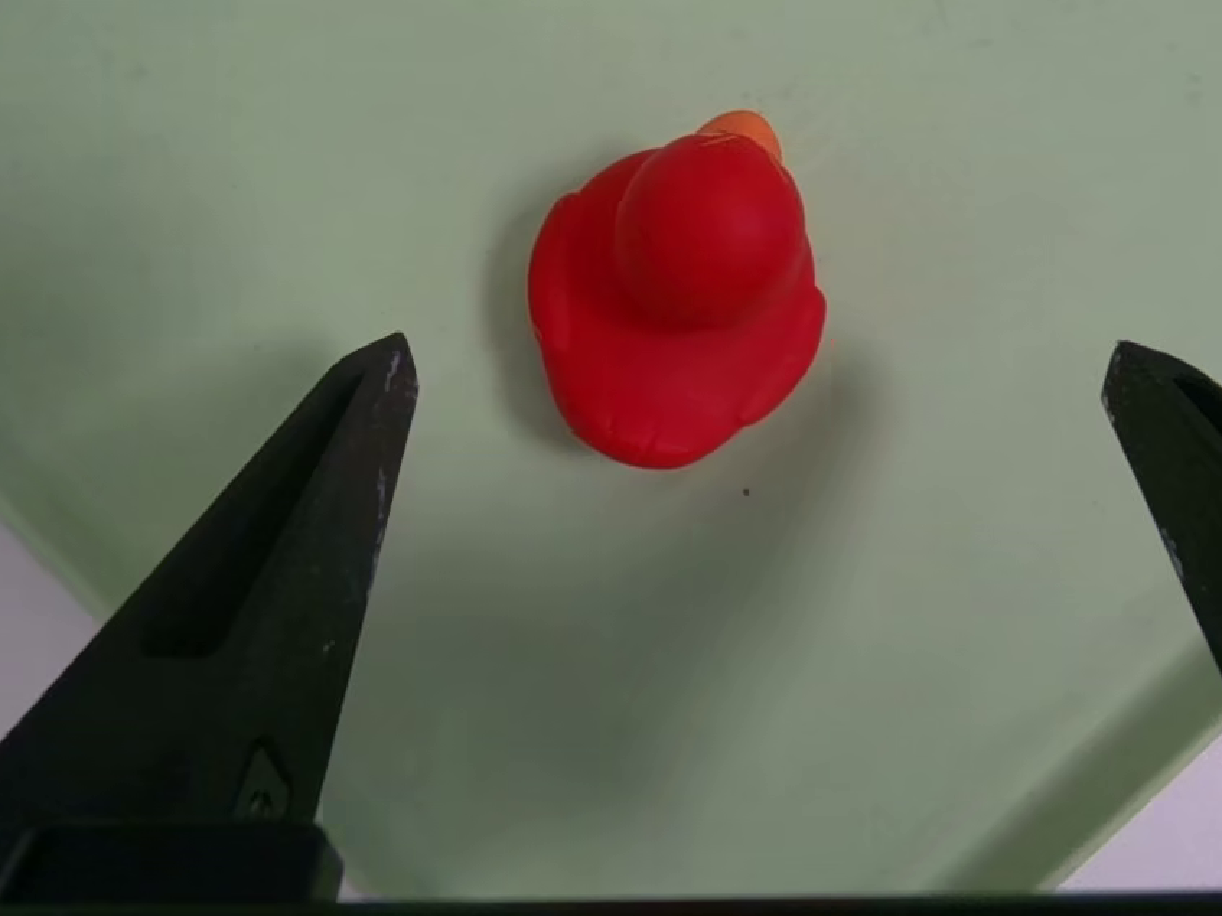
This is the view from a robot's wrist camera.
lens-to-red rubber duck at pixel 675,305 distance (centimetres) = 13
true width of the red rubber duck at pixel 675,305 (centimetres) = 4
